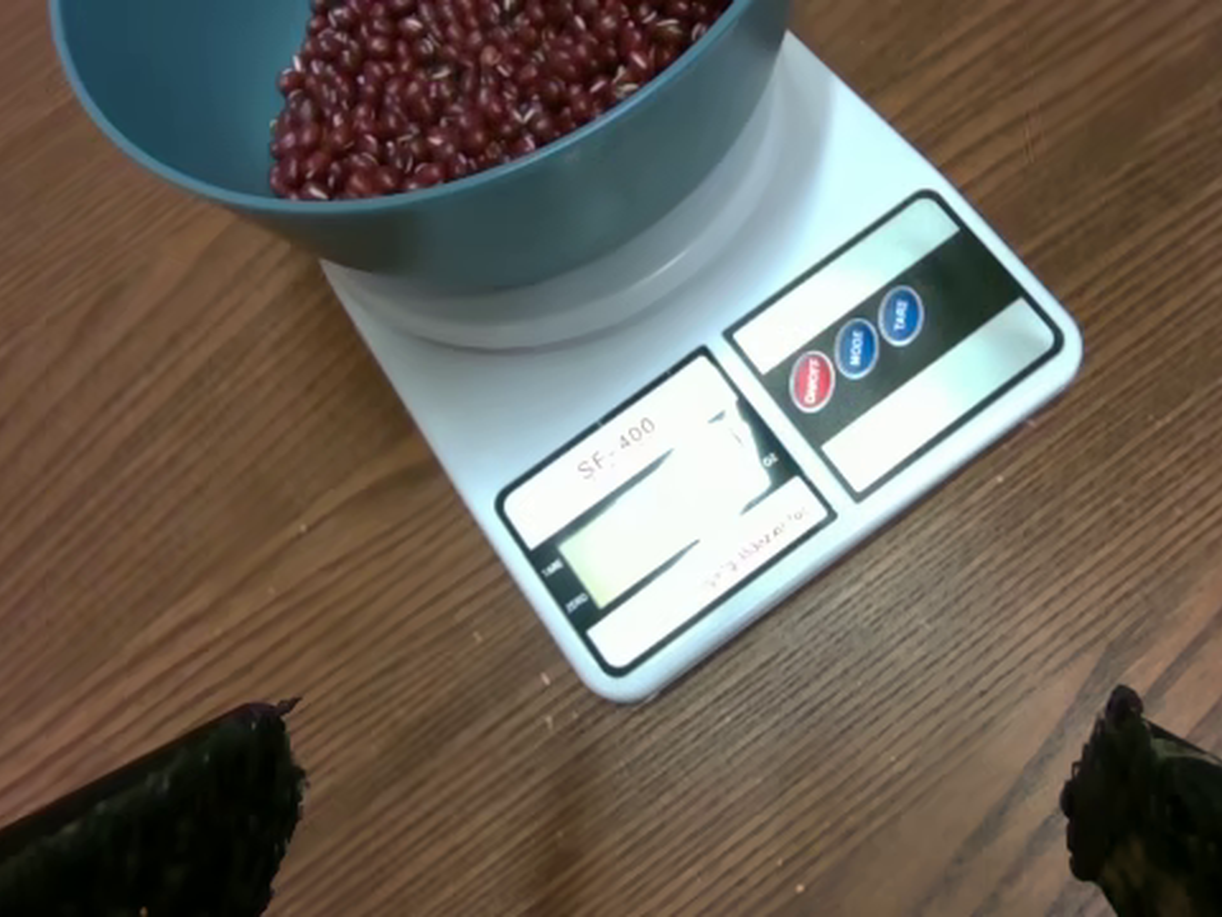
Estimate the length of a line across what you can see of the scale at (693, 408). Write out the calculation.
Physical size ≈ 15.0 cm
Edge pixels: (464, 498), (936, 174)
Size in pixels = √((936 - 464)² + (498 - 174)²) = 573 px
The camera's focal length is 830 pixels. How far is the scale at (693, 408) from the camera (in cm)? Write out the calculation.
Depth = focal length · physical size / size in pixels = 830 · 15.0 / 573 = 21.7 cm
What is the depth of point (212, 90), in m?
0.208
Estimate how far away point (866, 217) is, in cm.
21.8
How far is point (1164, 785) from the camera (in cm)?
8.2
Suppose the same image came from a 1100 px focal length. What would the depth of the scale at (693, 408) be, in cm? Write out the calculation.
Depth = focal length · physical size / size in pixels = 1100 · 15.0 / 573 = 28.8 cm
